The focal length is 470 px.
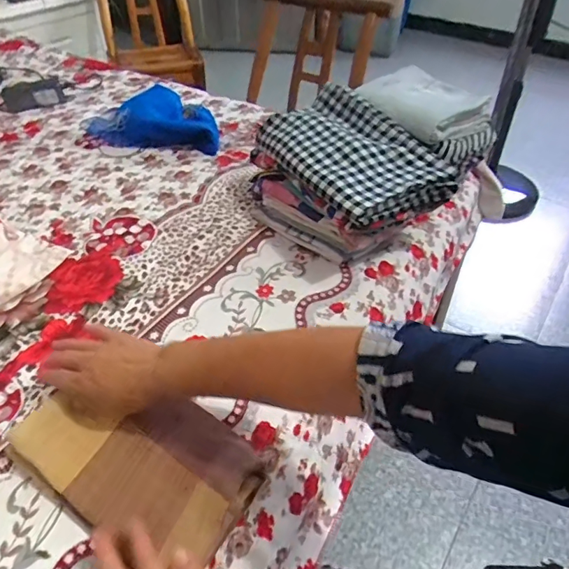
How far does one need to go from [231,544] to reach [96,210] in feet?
1.814

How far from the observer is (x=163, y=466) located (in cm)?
42.4

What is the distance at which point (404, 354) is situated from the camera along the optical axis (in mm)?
314

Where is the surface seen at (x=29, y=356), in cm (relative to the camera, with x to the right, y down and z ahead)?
(-29.8, 8.4, 54.3)

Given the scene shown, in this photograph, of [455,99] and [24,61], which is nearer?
[455,99]

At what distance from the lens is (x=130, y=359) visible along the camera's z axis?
440 millimetres

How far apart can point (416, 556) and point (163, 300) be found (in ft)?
2.114

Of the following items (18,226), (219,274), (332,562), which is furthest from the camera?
(332,562)

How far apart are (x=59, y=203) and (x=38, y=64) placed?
0.682m

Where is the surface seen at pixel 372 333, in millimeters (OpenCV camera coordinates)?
(63, 35, 332)

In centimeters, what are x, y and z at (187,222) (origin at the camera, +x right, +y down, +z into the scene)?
(-15.2, -9.7, 73.3)

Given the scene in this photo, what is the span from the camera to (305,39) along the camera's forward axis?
50.57 inches

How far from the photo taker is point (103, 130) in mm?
933

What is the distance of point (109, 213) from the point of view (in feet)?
2.456

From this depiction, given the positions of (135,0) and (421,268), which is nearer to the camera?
(421,268)

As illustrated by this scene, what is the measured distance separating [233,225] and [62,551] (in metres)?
0.468

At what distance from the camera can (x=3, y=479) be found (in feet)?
1.415

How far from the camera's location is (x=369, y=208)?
0.552 metres

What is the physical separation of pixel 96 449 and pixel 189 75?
1537 millimetres

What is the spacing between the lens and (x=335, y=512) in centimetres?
49.4

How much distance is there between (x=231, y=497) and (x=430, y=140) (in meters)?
0.511

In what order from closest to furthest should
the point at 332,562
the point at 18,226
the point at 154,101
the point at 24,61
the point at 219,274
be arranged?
1. the point at 219,274
2. the point at 18,226
3. the point at 332,562
4. the point at 154,101
5. the point at 24,61

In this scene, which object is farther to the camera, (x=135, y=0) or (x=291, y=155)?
(x=135, y=0)
